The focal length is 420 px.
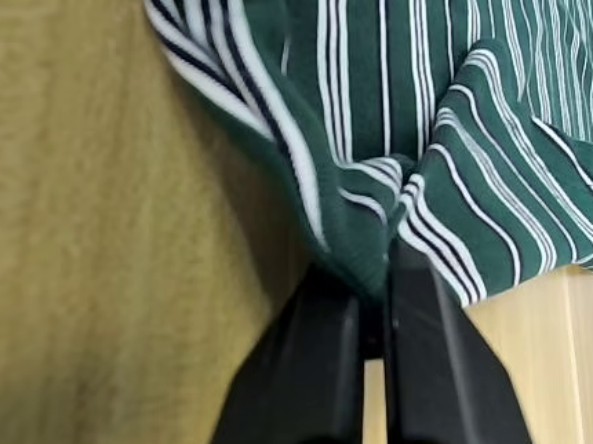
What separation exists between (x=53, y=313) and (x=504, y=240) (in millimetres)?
142

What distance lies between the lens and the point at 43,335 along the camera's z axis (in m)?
0.074

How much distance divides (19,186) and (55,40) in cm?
2.7

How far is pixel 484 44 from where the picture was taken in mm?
171

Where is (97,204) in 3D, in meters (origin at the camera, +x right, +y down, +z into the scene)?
(-0.036, -0.003, 0.080)

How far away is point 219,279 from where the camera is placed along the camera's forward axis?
9.4 cm

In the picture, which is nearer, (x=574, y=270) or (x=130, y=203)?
(x=130, y=203)

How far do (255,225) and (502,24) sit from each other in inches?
6.69

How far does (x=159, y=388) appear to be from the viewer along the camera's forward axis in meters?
0.085

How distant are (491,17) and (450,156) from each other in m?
0.090

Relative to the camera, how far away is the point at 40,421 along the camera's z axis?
7.4 centimetres

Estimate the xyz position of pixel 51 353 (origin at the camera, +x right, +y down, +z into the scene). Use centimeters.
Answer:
(-4.1, 2.2, 7.4)

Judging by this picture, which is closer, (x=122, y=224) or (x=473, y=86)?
(x=122, y=224)

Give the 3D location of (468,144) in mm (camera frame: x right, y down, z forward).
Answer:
(62, -28, 147)

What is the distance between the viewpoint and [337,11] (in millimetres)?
118

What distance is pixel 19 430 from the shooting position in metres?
0.072

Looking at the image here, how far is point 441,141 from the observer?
0.140 meters

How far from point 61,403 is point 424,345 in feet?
0.202

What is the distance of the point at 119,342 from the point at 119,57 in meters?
0.054

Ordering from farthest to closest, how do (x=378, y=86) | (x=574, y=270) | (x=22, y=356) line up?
(x=574, y=270) → (x=378, y=86) → (x=22, y=356)

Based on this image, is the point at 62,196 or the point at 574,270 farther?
the point at 574,270

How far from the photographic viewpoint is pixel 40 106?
76 millimetres

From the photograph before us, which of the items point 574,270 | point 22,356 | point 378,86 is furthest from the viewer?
point 574,270
